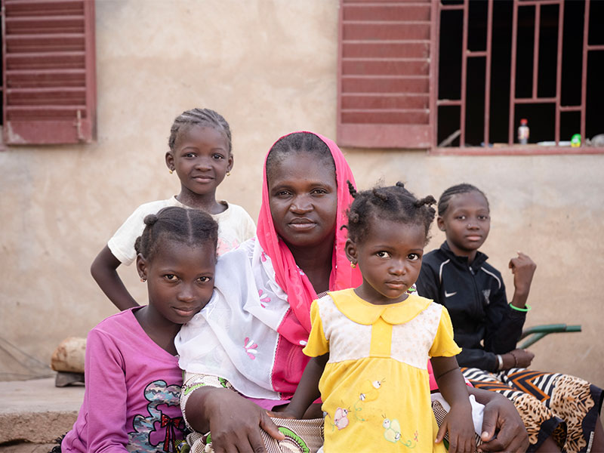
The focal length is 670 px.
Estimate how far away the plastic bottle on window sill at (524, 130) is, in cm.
569.1
